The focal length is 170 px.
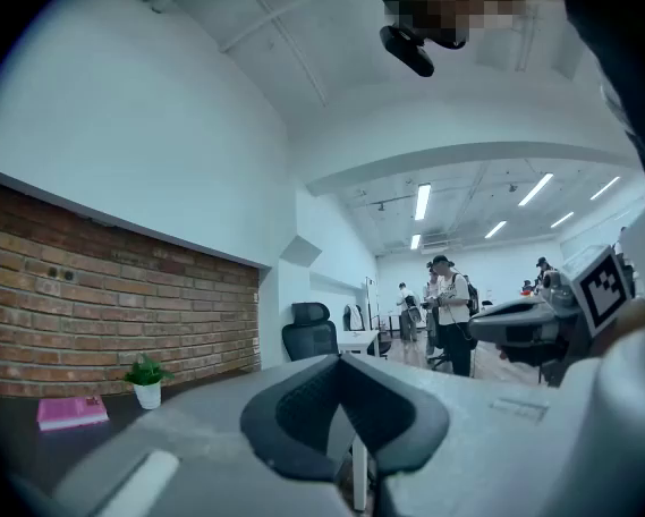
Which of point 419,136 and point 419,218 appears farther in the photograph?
point 419,218

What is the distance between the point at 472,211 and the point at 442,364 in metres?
3.744

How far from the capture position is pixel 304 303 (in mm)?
1258

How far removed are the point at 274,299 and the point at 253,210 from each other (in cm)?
61.6

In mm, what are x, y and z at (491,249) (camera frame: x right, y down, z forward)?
(5246, -345, 3949)

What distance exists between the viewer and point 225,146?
0.911 meters

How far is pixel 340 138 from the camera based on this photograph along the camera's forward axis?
1362mm

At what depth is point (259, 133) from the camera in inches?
48.50

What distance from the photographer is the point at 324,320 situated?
128.5 centimetres

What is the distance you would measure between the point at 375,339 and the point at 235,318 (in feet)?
5.590

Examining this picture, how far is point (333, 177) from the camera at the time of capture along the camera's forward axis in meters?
1.335

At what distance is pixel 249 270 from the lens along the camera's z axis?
1.159m

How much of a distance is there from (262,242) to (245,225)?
0.169 meters

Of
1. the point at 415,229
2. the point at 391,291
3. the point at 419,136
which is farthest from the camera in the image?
the point at 391,291

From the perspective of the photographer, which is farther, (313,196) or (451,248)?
(451,248)

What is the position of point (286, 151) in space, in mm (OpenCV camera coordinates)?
(-380, -1100, 1601)

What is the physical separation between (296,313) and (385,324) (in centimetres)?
446.3

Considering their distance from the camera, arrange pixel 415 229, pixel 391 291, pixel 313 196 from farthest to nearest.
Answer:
1. pixel 391 291
2. pixel 415 229
3. pixel 313 196

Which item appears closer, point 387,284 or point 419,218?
point 419,218

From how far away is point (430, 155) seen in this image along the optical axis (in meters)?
1.052

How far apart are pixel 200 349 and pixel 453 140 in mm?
2096

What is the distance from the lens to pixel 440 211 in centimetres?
352.8

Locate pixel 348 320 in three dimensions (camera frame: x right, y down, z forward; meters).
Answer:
(0.409, 0.983, 2.585)
